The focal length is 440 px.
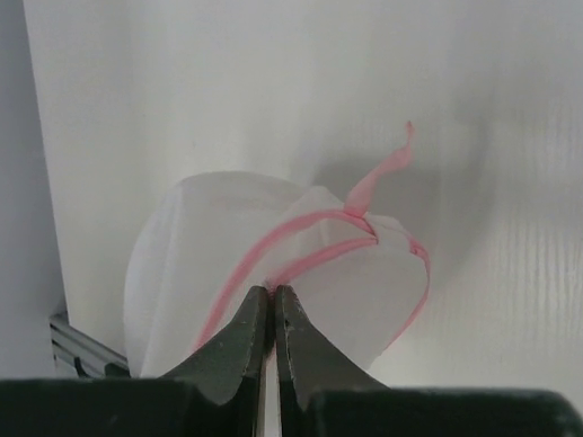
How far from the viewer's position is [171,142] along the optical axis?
0.427 m

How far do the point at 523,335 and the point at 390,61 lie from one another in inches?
6.88

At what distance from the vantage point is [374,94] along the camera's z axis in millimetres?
279

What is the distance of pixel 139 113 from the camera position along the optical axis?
456 mm

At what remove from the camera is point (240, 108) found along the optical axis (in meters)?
0.358

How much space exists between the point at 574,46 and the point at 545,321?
13.7 cm

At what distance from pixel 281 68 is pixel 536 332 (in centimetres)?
23.8

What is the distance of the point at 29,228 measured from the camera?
2.290 feet

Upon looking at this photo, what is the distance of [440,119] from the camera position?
254 millimetres

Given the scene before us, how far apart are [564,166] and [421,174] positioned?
2.93 inches

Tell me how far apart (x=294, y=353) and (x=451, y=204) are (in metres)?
0.195

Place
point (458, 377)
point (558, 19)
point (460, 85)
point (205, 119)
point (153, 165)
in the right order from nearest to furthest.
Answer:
point (558, 19) < point (460, 85) < point (458, 377) < point (205, 119) < point (153, 165)

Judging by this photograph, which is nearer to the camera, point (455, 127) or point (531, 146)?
point (531, 146)

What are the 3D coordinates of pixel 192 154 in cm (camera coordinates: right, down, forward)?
(-9.2, -5.9, 40.9)

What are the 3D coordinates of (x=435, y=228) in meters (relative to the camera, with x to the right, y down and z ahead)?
(0.086, 0.006, 0.266)

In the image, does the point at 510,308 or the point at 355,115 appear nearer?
the point at 510,308

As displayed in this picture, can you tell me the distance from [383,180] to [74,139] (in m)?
0.445

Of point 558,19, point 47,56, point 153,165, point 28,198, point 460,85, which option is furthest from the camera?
point 28,198

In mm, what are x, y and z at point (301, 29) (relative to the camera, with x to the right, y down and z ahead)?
(7, -130, 307)

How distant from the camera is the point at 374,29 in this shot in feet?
0.891

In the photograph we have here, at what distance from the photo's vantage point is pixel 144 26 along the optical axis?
425 millimetres

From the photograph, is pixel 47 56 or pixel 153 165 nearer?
pixel 153 165

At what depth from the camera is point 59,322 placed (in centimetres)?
70.6
